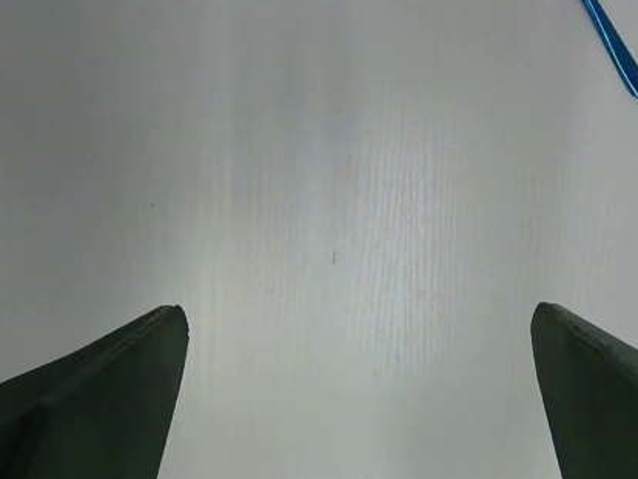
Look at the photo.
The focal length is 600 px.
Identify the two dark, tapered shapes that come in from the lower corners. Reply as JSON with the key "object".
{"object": "gripper fingers"}
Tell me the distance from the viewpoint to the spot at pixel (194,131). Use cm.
25.6 centimeters
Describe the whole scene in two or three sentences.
The camera looks down on a pale, whitish-grey surface with faint grain lines and a few tiny dark specks. Two dark gripper fingers reach in from the lower left and lower right corners, with nothing held between them. Part of a thin, shiny blue object shows at the top right corner.
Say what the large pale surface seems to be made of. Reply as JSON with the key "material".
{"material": "wood or wood-effect laminate"}
